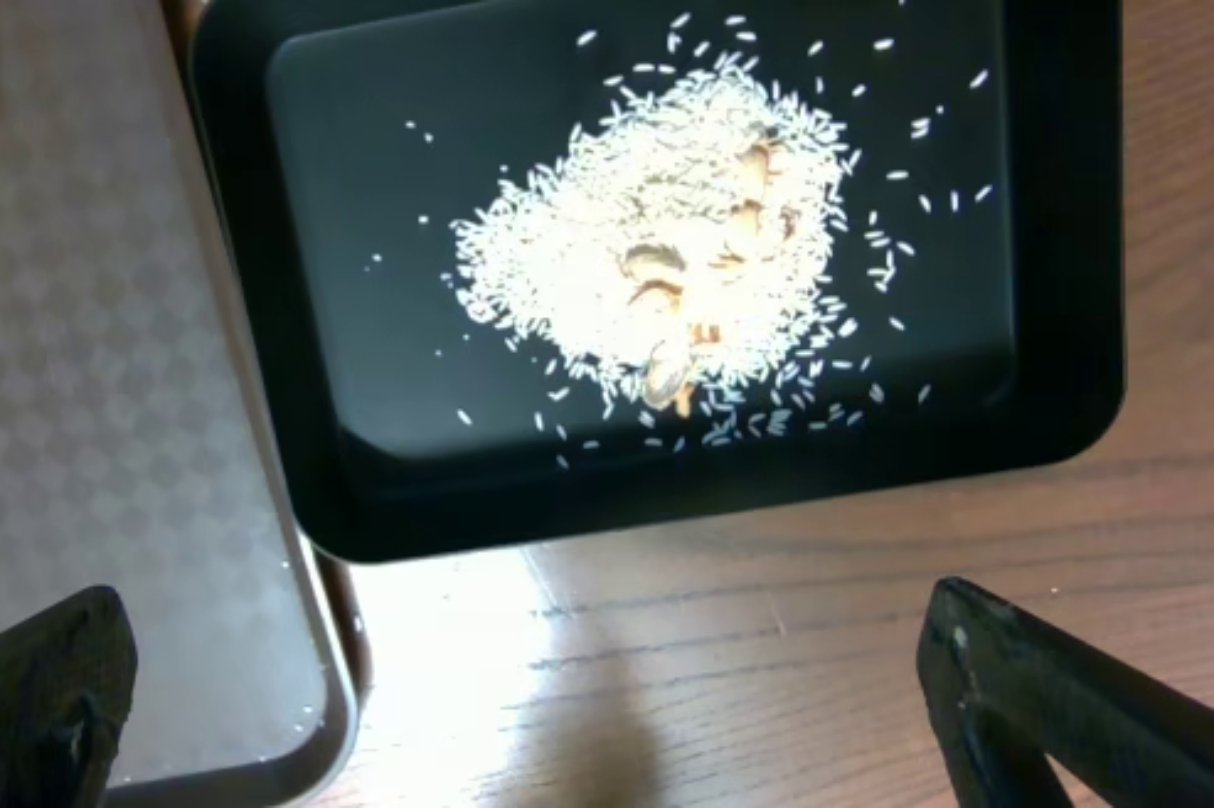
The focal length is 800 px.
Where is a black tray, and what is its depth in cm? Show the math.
Position in the image: (422, 35)
Opposite edges: (241, 276), (1118, 148)
Size in pixels = sqrt((1118 - 241)^2 + (276 - 148)^2) = 886 px
True size: about 28.1 cm
Depth = focal length * true size / size in pixels = 800 * 28.1 / 886 = 25.4 cm
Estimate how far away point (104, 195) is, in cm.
28.3
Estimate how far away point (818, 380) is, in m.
0.294
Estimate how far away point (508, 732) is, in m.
0.330
